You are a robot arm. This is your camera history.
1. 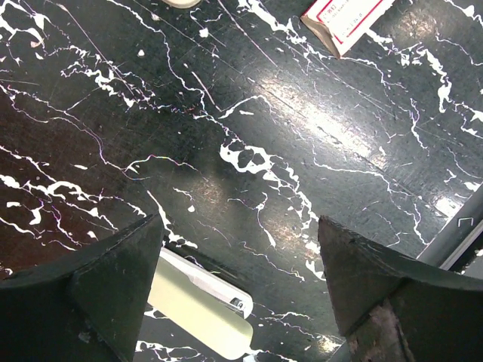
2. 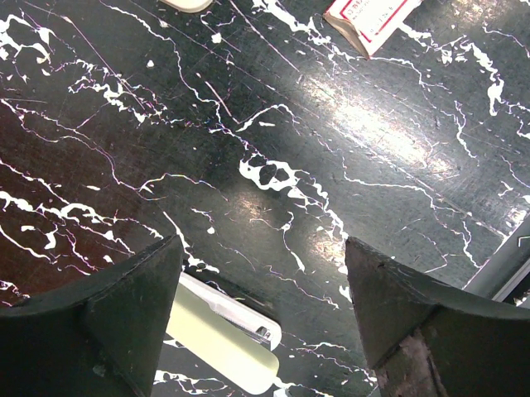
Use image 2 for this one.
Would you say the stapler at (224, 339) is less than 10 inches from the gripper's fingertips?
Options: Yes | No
Yes
